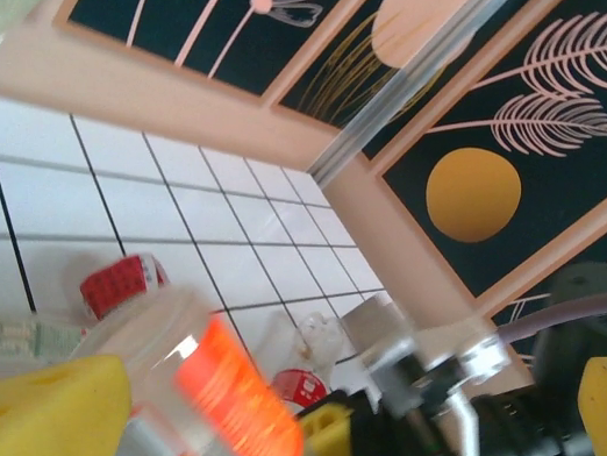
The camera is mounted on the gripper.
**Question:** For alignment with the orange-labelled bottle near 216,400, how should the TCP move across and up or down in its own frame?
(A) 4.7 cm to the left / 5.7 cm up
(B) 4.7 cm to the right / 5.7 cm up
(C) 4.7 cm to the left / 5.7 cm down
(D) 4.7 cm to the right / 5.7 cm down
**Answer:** C

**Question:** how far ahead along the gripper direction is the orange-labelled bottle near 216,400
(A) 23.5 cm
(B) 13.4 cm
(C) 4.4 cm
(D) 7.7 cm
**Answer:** C

